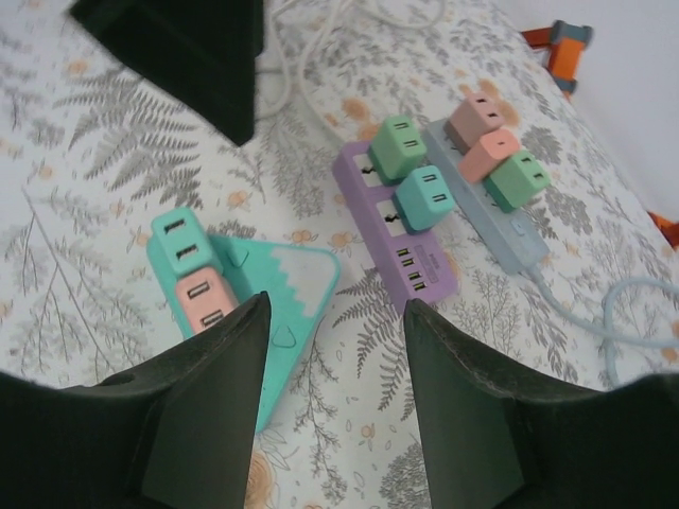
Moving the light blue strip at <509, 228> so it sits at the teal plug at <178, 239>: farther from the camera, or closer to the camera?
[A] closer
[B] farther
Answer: [A]
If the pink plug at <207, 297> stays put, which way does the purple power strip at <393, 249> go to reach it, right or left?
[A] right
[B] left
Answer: [B]
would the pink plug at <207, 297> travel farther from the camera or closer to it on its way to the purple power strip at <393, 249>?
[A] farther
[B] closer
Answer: [A]
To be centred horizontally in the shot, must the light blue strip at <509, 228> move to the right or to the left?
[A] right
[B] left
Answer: [B]
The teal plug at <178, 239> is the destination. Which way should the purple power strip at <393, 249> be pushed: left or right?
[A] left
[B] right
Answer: [A]
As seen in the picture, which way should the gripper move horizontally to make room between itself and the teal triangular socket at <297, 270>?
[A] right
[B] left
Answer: [A]
